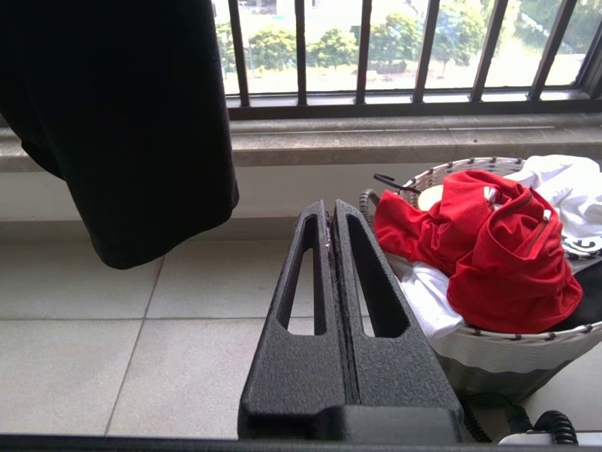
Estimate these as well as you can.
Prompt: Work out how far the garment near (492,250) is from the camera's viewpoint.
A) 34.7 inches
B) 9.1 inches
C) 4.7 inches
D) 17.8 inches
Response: D) 17.8 inches

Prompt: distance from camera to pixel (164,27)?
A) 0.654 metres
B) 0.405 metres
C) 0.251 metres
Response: C) 0.251 metres

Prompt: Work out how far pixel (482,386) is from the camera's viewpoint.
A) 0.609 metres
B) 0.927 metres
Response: A) 0.609 metres

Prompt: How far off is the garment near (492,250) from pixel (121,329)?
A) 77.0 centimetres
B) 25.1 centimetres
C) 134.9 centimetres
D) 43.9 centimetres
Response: A) 77.0 centimetres

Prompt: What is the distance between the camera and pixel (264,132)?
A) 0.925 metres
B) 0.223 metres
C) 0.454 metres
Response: A) 0.925 metres

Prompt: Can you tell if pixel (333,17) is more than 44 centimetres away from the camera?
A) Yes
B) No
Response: A) Yes

